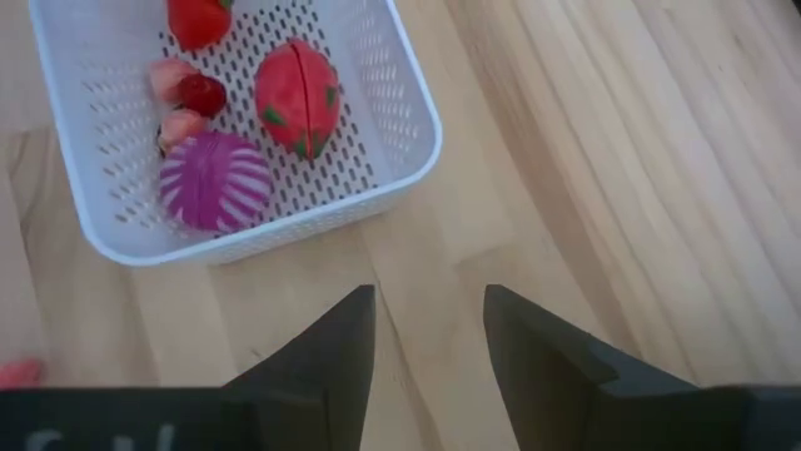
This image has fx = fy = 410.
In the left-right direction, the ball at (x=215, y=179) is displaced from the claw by 10.0 cm left.
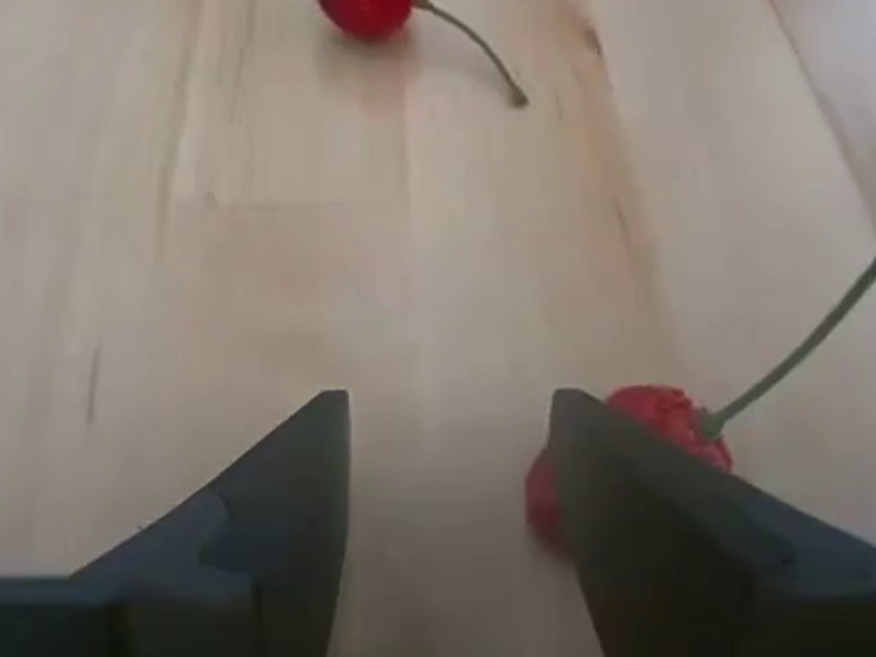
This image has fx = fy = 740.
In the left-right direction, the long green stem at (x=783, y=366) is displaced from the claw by 5.6 cm right.
